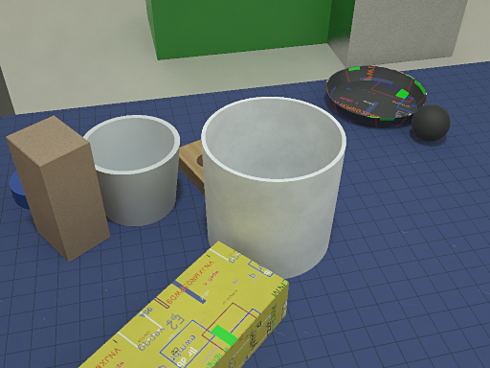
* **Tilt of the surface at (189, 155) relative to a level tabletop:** 0 degrees
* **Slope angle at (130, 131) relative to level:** 83 degrees
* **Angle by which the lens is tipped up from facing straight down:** 49 degrees
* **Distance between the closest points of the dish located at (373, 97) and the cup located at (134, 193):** 22.7 centimetres
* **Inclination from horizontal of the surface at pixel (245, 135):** 89 degrees
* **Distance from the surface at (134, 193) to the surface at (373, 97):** 36.5 centimetres
